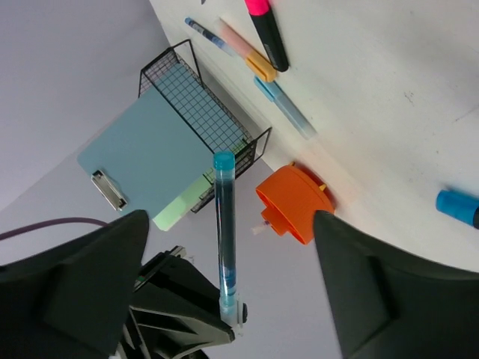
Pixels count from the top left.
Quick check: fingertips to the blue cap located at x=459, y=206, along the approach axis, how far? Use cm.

Measured along the approach axis, the fingertips are short of the blue cap located at x=459, y=206 by 5.6 centimeters.

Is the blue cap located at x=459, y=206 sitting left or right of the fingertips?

Compared with the jaws, the blue cap located at x=459, y=206 is off to the right.

